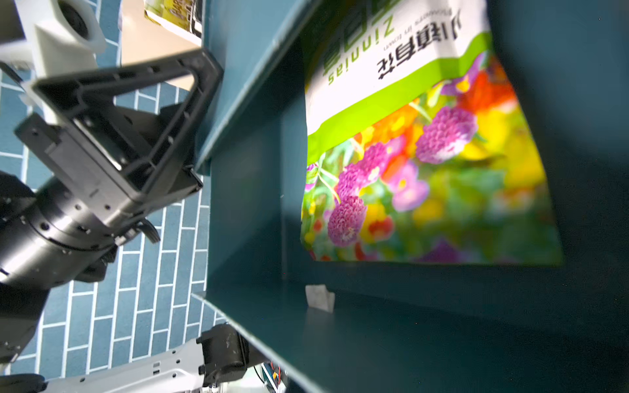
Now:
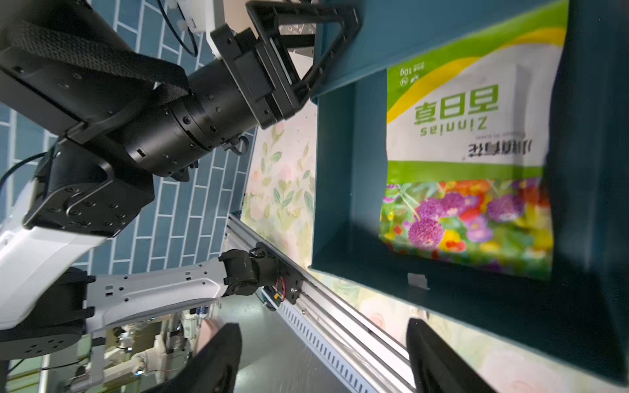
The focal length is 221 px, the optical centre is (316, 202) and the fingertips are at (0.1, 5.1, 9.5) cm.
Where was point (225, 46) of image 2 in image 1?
[33, 139]
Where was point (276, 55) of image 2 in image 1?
[89, 138]
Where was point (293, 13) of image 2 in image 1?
[111, 80]
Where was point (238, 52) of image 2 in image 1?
[50, 143]
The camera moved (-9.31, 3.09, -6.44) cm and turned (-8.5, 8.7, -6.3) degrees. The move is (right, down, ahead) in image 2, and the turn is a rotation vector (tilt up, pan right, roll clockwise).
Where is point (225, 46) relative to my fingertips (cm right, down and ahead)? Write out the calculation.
Match in image 1: (33, 139)
Lens distortion: small
With the camera's turn undone = (33, 139) rotated by (8.5, -8.7, 6.3) degrees = (-95, 33)
Shift in x = -95 - 225 = -320 px
Pixels from centre = -95 - 316 = -411 px
Depth = (focal length * move right - pixels from centre * move ahead) / shift = (221 * (-9.31) - (-411) * (-6.44)) / (-320) = (-2057.51 - 2646.84) / (-320) = -4704.35 / (-320) = 14.7 cm
Right of the camera: about -6.1 cm
Down from the camera: about -9.7 cm
Offset = (right, down, depth) - fingertips = (-6.1, -9.7, 14.7) - (0.1, 5.1, 9.5) = (-6.2, -14.8, 5.2) cm
Would closing now pinch that exact spot? no
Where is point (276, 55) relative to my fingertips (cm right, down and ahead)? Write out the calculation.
Match in image 1: (89, 138)
Lens distortion: small
With the camera's turn undone = (89, 138) rotated by (8.5, -8.7, 6.3) degrees = (-3, 48)
Shift in x = -3 - 276 = -279 px
Pixels from centre = -3 - 316 = -319 px
Depth = (focal length * move right - pixels from centre * move ahead) / shift = (221 * (-9.31) - (-319) * (-6.44)) / (-279) = (-2057.51 - 2054.36) / (-279) = -4111.87 / (-279) = 14.7 cm
Right of the camera: about -2.7 cm
Down from the camera: about -9.2 cm
Offset = (right, down, depth) - fingertips = (-2.7, -9.2, 14.7) - (0.1, 5.1, 9.5) = (-2.8, -14.3, 5.2) cm
Would closing now pinch that exact spot? no
